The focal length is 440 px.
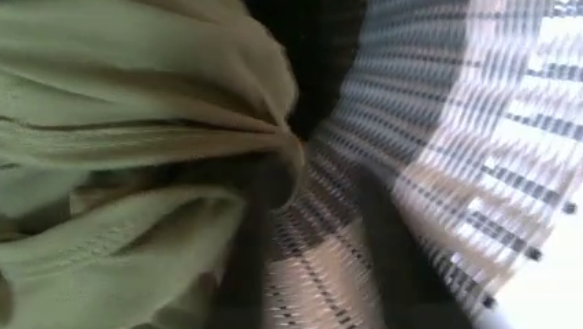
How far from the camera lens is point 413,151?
41.6 centimetres

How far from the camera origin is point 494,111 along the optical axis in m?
0.354

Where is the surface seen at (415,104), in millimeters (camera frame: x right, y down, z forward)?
(120, -57, 438)

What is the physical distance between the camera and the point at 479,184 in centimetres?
34.5

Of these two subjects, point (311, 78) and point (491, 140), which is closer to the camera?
point (491, 140)

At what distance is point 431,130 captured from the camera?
16.07 inches

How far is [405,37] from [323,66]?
0.146m

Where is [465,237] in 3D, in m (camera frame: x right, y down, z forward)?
(0.129, 0.055, 0.329)

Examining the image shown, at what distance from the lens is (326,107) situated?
564mm

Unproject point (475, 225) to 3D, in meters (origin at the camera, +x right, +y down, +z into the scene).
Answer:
(0.136, 0.045, 0.328)

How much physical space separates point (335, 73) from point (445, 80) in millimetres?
181

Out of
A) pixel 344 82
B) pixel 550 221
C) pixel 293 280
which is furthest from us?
pixel 344 82

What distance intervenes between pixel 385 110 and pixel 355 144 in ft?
0.158

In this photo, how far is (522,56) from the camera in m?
0.339

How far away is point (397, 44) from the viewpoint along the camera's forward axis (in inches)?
18.61

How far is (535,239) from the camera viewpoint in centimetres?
29.3

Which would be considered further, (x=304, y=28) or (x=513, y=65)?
(x=304, y=28)

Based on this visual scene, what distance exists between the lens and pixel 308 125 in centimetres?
57.9

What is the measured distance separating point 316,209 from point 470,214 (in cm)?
16.1

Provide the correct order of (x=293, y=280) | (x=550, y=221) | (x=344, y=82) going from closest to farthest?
(x=550, y=221) < (x=293, y=280) < (x=344, y=82)

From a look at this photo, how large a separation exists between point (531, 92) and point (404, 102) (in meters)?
0.136

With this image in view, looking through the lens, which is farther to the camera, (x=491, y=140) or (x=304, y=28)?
(x=304, y=28)

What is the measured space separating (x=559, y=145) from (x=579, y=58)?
0.194 feet
